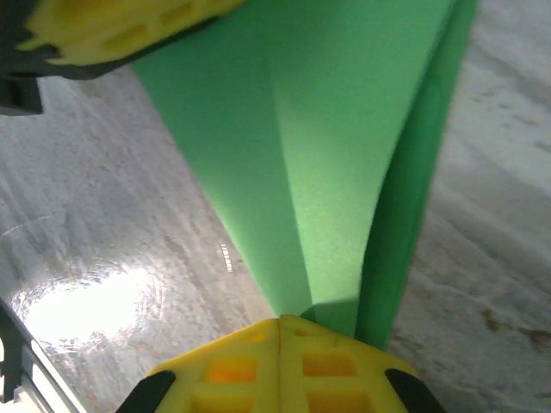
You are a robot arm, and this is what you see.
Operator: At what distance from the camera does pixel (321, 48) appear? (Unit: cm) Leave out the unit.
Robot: 7.3
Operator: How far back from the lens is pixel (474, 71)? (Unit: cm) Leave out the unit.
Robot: 6.0
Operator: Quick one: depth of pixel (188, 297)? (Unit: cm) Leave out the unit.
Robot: 11.7
